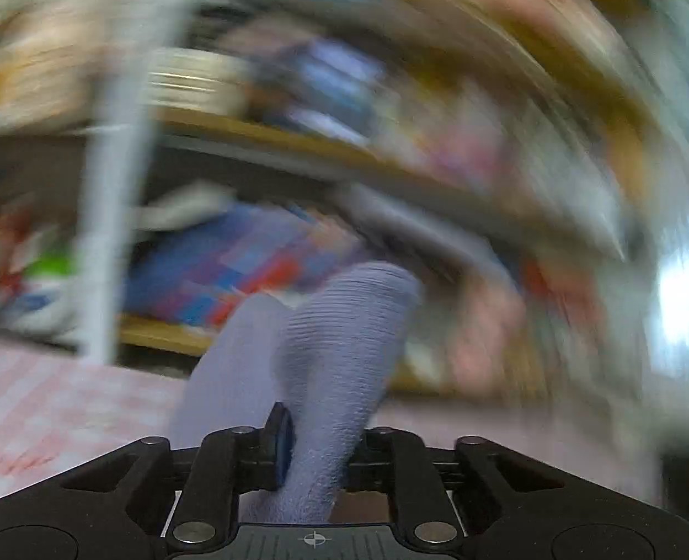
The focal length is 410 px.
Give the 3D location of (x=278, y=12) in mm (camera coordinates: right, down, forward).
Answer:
(-85, -384, 493)

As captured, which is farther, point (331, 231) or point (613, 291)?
point (613, 291)

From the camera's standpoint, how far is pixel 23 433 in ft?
0.863

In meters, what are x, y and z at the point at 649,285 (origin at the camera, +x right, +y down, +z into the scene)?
(0.633, -0.003, 0.684)

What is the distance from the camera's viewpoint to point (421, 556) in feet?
0.165

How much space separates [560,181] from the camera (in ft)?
1.884

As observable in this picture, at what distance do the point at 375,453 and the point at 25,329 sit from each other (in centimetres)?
61.1

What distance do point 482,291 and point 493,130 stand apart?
0.254 meters

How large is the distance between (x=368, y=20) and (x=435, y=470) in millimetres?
626

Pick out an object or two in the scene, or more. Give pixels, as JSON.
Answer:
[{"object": "blue cloth", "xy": [338, 362]}]

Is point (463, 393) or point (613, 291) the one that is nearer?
point (463, 393)

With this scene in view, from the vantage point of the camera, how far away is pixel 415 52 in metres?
0.580

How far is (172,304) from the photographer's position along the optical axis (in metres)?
0.552

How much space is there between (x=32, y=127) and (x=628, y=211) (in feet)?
3.254

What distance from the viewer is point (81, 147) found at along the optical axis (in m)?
0.646

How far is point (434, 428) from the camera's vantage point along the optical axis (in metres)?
0.494

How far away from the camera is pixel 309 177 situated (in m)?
0.595

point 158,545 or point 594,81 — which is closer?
point 158,545
